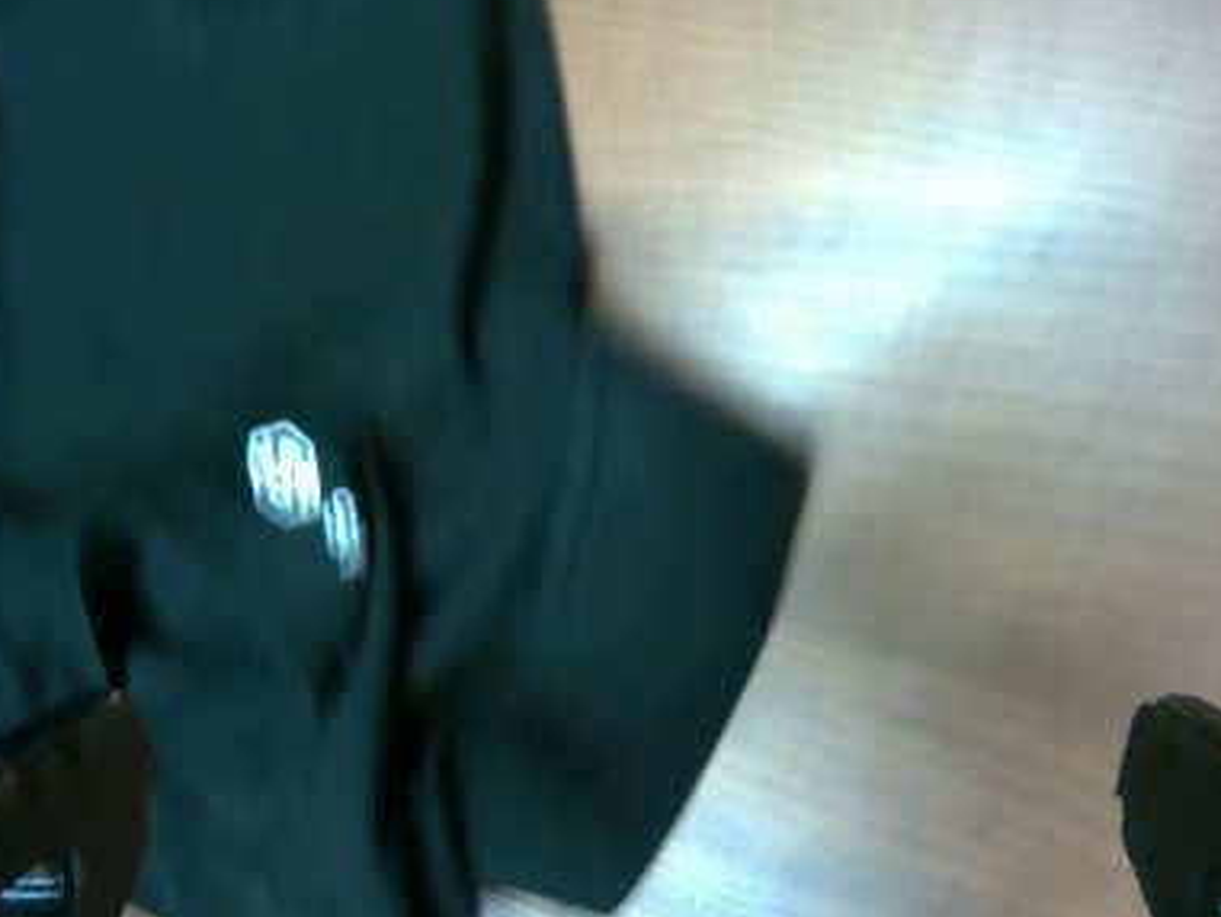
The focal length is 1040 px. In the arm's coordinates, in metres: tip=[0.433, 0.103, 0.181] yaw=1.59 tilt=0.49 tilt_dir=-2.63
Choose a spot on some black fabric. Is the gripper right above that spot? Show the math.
Black fabric: at (100, 184)
Where the gripper would land: (806, 500)
Gap right in the picture: about -0.223 m
Gap up in the picture: about 0.091 m
Picture right, in the arm's axes = (cos(yaw), sin(yaw)) = (cos(1.59), sin(1.59)) = (-0.019, 1.000)
Picture up, in the arm's axes = (-sin(yaw), cos(yaw)) = (-1.000, -0.019)
Move = gap right * picture right + gap up * picture up = -0.223 * (-0.019, 1.000) + 0.091 * (-1.000, -0.019) = (-0.087, -0.225) m
New position = tip + move = (0.433, 0.103) + (-0.087, -0.225) = (0.346, -0.122) m
Distance to move = sqrt((-0.087)^2 + (-0.225)^2) = 0.241 m
Lined up (within 0.02 m)? 0.241 >= 0.02, so no
